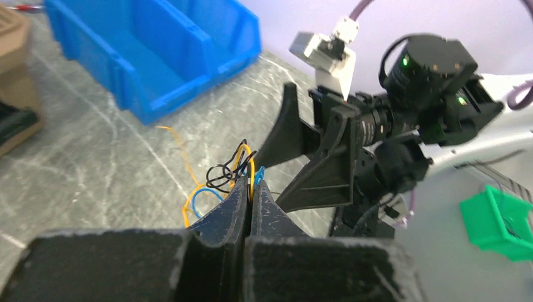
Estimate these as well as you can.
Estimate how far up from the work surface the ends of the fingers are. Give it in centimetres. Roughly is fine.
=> Approx. 28 cm
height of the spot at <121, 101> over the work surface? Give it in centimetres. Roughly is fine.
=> Approx. 3 cm
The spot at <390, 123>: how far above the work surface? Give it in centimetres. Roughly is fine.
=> Approx. 24 cm
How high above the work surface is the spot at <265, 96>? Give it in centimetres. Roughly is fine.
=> Approx. 0 cm
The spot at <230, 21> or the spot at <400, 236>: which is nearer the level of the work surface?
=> The spot at <400, 236>
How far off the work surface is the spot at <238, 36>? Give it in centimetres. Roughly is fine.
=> Approx. 5 cm
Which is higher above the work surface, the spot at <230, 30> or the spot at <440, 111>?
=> The spot at <440, 111>
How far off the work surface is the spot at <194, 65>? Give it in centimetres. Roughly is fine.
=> Approx. 6 cm
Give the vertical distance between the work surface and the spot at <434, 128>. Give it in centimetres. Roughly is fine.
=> Approx. 25 cm
